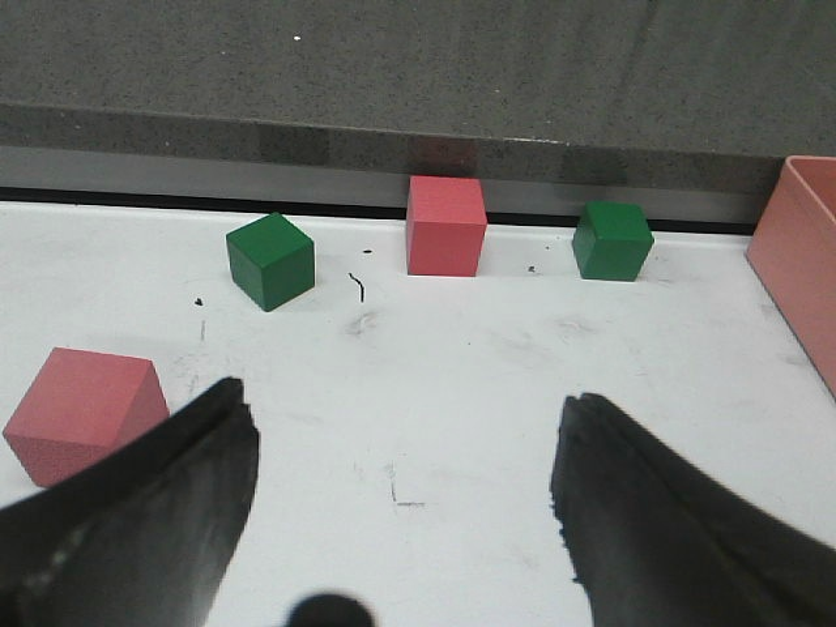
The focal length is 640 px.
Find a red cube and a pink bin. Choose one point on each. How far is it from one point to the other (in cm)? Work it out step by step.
Red cube: at (446, 209), depth ~ 51.5 cm
Pink bin: at (790, 254), depth ~ 53.6 cm
Difference across the image ~ 28.9 cm
Depth difference = 53.6 - 51.5 = 2.1 cm
Total distance = sqrt(difference across the image**2 + depth difference**2) = sqrt(28.9**2 + 2.1**2) = 29.0 cm
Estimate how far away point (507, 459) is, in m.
0.429
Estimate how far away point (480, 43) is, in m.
0.654
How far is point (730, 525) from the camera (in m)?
0.072
